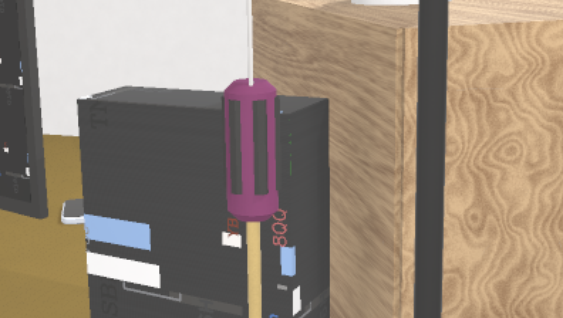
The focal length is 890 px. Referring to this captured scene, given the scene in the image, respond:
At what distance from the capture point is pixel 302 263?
55.8cm

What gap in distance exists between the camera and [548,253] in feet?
1.811

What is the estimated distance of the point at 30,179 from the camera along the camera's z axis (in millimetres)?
648

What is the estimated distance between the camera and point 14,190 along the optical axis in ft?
2.166

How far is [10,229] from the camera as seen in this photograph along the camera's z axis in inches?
37.27

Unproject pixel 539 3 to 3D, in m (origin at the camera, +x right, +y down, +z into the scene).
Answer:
(0.177, -0.108, 0.645)

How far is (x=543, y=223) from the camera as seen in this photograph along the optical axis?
54.7 centimetres

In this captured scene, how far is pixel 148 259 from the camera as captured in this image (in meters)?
0.593

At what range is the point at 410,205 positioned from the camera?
52.5 centimetres

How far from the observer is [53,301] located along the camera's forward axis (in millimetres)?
754
